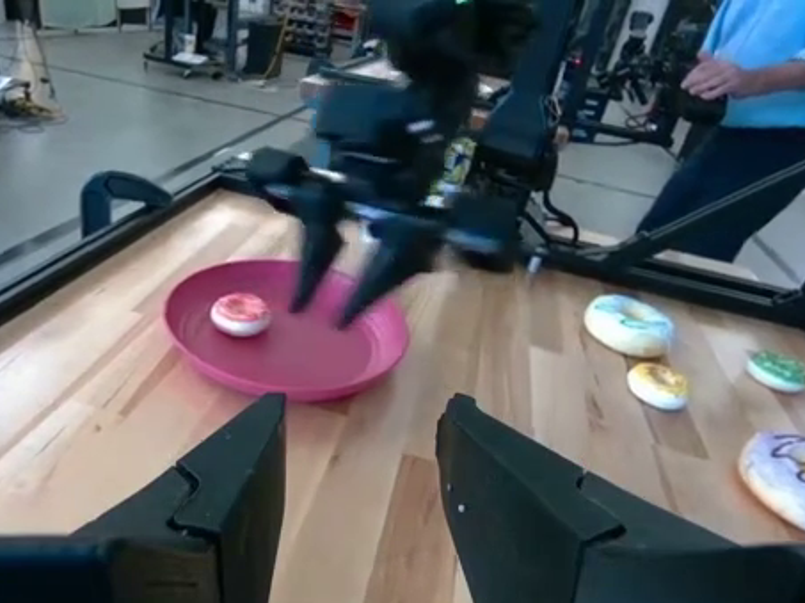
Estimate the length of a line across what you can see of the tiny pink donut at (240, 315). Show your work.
Actual span ≈ 5.0 cm
Edge pixels: (210, 315), (270, 315)
Span in the image = 270 - 210 = 60 px
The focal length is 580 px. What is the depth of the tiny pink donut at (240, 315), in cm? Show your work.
Depth = focal length · actual span / span in the image = 580 · 5.0 / 60 = 48.3 cm
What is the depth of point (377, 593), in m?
0.294
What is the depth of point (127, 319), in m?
0.483
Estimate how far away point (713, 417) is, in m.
0.479
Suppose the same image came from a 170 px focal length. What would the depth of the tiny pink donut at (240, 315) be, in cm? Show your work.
Depth = focal length · actual span / span in the image = 170 · 5.0 / 60 = 14.2 cm
